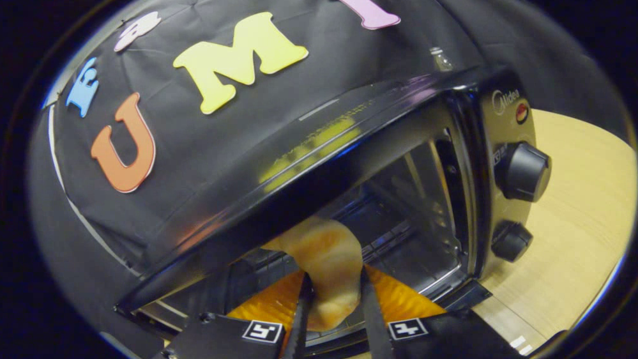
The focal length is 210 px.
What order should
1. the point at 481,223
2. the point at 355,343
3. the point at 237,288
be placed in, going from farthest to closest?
the point at 237,288
the point at 355,343
the point at 481,223

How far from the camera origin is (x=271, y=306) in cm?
8.6

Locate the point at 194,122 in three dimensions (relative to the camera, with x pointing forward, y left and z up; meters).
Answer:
(0.483, 0.356, 0.186)

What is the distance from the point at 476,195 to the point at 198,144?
605 millimetres

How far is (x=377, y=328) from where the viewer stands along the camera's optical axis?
6.4cm

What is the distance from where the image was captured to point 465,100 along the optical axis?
2.43 inches

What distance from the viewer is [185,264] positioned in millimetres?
77

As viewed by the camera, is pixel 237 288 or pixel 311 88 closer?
pixel 237 288

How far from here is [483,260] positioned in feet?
0.38

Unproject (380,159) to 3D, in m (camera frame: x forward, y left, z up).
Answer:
(0.073, -0.023, 0.009)

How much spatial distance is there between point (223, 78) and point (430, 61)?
69.7 centimetres

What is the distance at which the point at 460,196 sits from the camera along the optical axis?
0.323 feet

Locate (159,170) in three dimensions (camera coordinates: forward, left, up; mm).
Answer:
(467, 476, 39)

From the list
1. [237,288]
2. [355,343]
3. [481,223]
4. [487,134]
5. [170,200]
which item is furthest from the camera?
[170,200]

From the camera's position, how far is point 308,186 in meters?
0.07

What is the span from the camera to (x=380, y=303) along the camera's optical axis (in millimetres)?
86

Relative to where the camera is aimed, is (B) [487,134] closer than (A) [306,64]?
Yes

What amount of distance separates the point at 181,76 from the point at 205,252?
0.66 metres

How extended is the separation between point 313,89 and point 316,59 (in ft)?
0.38

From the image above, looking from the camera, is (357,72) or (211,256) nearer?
(211,256)

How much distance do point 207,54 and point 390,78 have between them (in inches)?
22.94

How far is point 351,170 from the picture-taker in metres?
0.07
